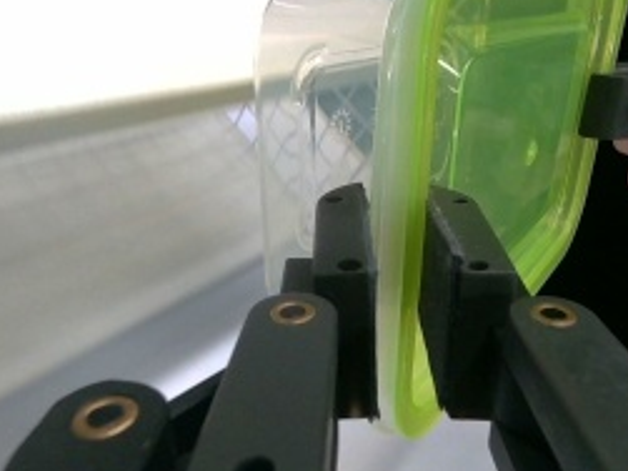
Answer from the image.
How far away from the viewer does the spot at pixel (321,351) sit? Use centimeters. About 6.8 cm.
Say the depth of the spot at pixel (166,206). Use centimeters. Close to 41.0 cm.
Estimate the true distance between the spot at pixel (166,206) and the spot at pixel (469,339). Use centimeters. The distance is about 35.5 cm.
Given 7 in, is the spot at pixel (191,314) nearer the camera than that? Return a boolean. false
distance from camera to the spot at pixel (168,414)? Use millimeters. I'd estimate 61 mm.
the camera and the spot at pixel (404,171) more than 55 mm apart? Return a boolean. true
